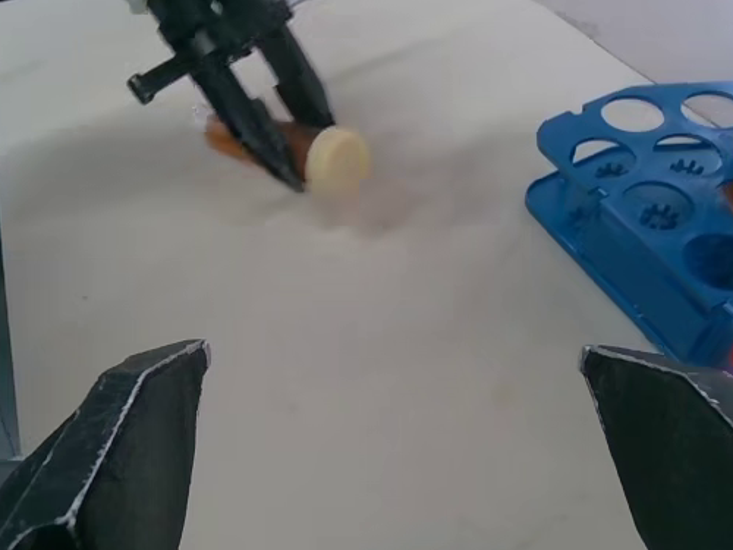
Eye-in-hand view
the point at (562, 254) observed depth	28.4 cm.
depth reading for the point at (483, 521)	20.7 cm.
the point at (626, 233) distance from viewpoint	24.1 cm.
